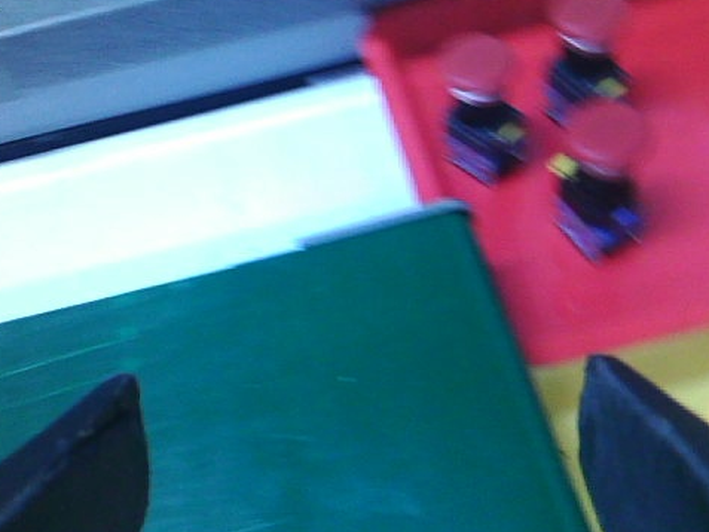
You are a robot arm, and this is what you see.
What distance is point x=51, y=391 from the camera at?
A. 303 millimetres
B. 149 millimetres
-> A
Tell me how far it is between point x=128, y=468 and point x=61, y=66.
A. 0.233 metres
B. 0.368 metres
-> B
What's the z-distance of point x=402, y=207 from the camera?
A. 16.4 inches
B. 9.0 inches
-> A
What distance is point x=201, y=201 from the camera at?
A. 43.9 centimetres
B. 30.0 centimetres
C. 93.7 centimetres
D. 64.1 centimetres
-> A
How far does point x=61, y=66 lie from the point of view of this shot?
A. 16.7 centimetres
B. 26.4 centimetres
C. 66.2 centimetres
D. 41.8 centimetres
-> D
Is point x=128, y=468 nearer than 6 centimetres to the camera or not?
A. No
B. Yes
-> A
